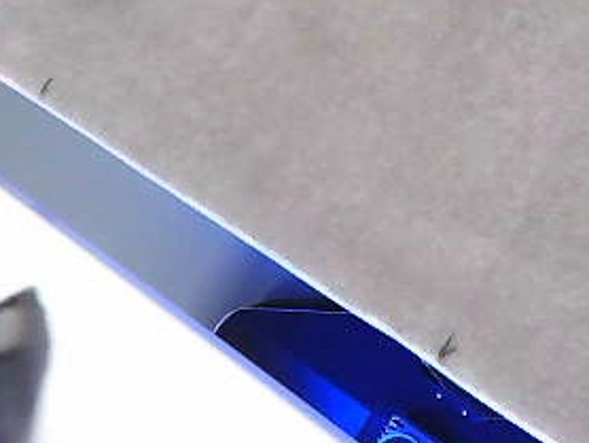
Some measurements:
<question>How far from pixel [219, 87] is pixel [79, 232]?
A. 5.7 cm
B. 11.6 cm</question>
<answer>B</answer>
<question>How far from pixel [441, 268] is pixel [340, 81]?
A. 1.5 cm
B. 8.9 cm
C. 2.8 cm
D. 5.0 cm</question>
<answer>B</answer>
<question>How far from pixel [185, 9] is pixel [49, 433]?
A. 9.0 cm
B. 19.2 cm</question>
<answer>B</answer>
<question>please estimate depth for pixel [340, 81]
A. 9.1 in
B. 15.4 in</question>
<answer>B</answer>
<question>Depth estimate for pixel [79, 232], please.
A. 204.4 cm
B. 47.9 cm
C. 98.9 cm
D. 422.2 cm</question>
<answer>B</answer>
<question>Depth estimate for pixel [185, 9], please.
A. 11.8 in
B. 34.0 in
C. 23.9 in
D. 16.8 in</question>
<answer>D</answer>
